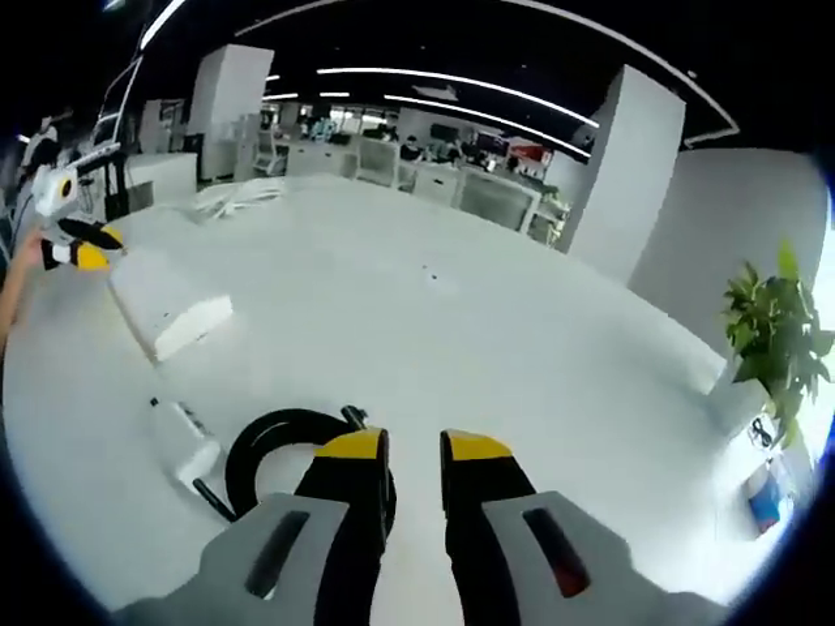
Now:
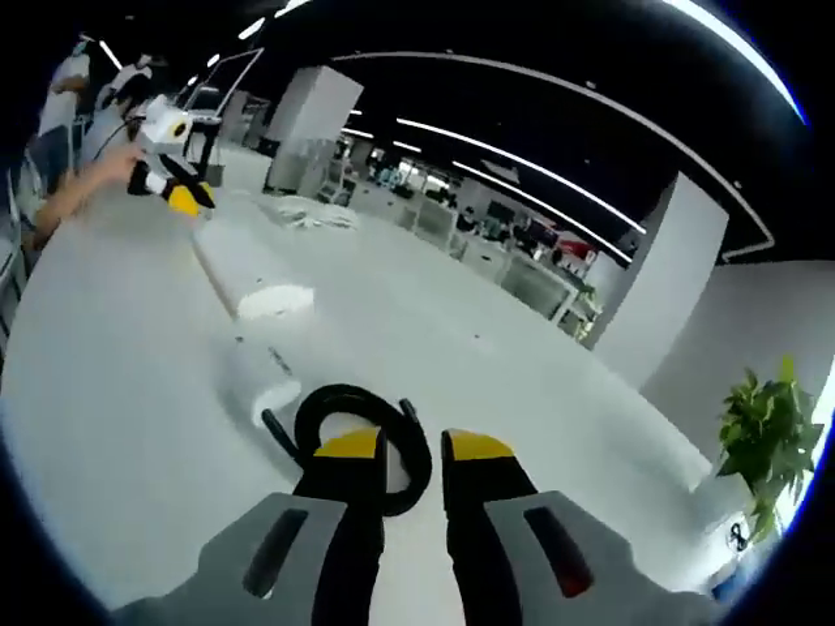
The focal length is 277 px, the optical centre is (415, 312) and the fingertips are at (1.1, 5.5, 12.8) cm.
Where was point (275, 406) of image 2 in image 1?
[202, 472]
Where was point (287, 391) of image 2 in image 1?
[208, 454]
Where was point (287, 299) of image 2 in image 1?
[202, 318]
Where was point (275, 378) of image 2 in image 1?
[191, 444]
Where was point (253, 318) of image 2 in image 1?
[175, 353]
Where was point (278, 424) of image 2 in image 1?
[209, 492]
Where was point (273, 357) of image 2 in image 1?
[186, 415]
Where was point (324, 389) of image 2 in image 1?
[249, 429]
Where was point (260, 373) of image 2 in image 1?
[175, 442]
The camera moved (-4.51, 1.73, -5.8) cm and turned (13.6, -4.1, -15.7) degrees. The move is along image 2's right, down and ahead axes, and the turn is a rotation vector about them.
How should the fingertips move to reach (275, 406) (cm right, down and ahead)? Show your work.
In image 1: (202, 472)
Lens distortion: too large to triangulate
Depth by eye ~ 14.7 cm
Right of the camera ~ -8.5 cm
Down from the camera ~ 5.8 cm
From the fingertips = (right, down, depth) - fingertips = (-8.5, 5.8, 14.7) - (1.1, 5.5, 12.8) = (-9.6, 0.3, 1.9) cm
Would the fingertips close on that exact spot? no
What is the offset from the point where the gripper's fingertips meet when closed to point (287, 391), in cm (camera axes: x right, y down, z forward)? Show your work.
In image 1: (208, 454)
Lens distortion: too large to triangulate
Depth by eye ~ 15.1 cm
Right of the camera ~ -7.8 cm
Down from the camera ~ 4.9 cm
From the fingertips = (right, down, depth) - fingertips = (-7.8, 4.9, 15.1) - (1.1, 5.5, 12.8) = (-8.9, -0.6, 2.3) cm
Would the fingertips close on that exact spot? no
